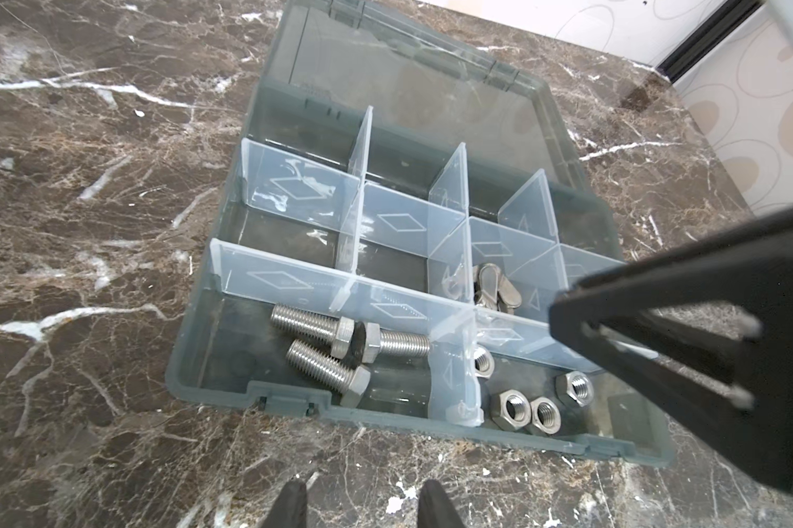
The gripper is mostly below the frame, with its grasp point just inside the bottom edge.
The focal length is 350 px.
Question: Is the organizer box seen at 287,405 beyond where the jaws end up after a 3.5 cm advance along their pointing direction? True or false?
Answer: True

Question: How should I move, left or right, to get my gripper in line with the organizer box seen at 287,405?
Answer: Left!

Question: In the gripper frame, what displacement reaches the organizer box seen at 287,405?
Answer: 3.4 cm left, then 2.8 cm down, then 6.8 cm forward

